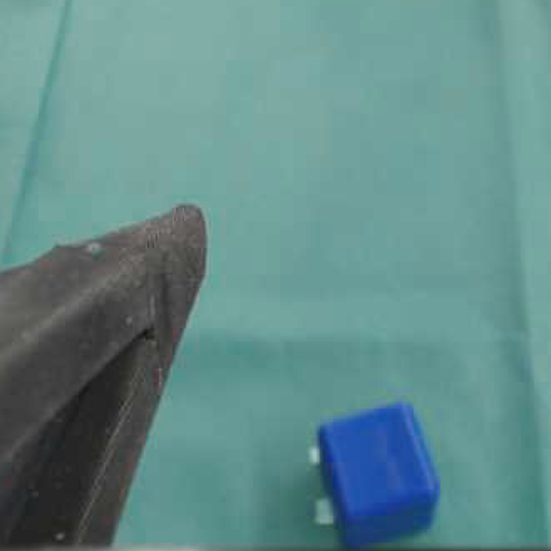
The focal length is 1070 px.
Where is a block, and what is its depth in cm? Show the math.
Location: (379, 473)
Opposite edges: (326, 486), (432, 464)
Size in pixels = sqrt((432 - 326)^2 + (486 - 464)^2) = 108 px
Physical size: about 4.1 cm
Depth = focal length * physical size / size in pixels = 1070 * 4.1 / 108 = 40.6 cm
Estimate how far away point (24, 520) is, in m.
0.126
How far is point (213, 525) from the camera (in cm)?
41.9
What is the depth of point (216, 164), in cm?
52.4
